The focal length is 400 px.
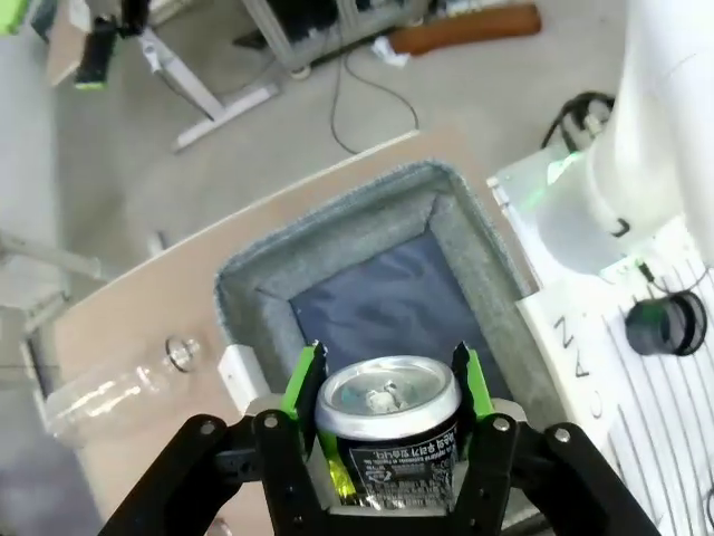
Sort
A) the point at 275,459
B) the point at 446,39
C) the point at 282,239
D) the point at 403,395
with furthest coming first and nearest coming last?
the point at 446,39, the point at 282,239, the point at 403,395, the point at 275,459

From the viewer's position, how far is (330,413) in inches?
4.68

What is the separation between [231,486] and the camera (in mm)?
101

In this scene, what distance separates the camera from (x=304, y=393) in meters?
0.127

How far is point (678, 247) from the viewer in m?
0.389

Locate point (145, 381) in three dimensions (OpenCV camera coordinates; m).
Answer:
(-0.229, 0.118, 0.408)

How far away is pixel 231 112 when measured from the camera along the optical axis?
1.402 metres

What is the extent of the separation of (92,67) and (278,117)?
125.8 centimetres

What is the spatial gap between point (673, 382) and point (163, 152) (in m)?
1.658

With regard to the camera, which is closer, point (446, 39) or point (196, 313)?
point (196, 313)

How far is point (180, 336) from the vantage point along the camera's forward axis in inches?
16.41

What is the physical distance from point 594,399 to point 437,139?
0.342m

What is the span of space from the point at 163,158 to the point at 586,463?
1.628 m

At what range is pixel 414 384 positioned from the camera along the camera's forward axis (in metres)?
0.132

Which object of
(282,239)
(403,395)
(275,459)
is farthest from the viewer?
(282,239)

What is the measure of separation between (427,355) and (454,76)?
122.1 cm

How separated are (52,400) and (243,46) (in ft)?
5.126

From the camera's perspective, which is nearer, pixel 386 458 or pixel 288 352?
pixel 386 458

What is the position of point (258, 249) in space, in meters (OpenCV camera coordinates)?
(-0.075, -0.023, 0.328)

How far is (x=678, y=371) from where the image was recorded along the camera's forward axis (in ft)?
1.215

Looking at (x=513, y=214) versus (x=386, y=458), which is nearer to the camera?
(x=386, y=458)

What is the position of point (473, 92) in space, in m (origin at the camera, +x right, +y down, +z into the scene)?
(0.430, -0.636, 1.254)

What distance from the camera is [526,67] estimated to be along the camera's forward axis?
1.259m
